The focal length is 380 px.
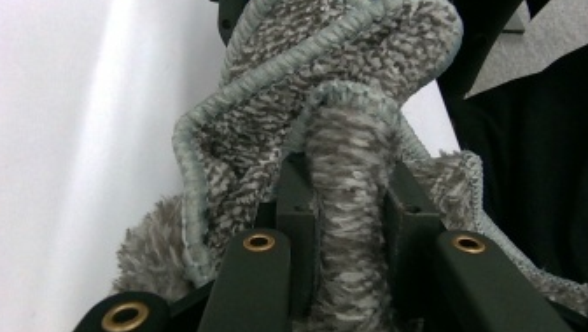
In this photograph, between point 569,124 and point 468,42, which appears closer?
point 569,124

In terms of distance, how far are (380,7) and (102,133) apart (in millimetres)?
171

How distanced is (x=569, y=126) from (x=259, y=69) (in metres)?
0.317

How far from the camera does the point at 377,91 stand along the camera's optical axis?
0.091m

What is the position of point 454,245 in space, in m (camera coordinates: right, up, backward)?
(0.030, -0.015, -0.071)

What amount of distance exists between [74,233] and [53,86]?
9.2cm

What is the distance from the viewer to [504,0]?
14.13 inches

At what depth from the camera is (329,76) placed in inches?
4.07

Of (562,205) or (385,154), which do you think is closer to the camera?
(385,154)

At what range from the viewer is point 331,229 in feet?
0.273

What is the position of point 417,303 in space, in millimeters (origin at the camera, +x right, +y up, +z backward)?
(26, -29, -80)

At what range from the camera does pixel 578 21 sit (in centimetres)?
129.5

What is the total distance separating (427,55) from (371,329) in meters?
0.067

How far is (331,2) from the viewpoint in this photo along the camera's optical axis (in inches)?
4.31

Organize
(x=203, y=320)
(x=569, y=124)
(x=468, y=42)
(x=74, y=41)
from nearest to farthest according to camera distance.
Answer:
(x=203, y=320) → (x=74, y=41) → (x=569, y=124) → (x=468, y=42)

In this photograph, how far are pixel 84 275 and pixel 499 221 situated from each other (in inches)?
11.00

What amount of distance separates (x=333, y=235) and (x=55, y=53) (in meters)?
0.228

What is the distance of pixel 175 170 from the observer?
0.665 ft

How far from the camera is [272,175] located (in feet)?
0.371

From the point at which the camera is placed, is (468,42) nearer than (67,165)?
No

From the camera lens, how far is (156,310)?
0.061 metres

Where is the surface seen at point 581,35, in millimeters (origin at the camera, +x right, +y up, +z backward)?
(998, 452, -1262)

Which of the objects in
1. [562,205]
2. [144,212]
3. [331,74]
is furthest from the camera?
[562,205]
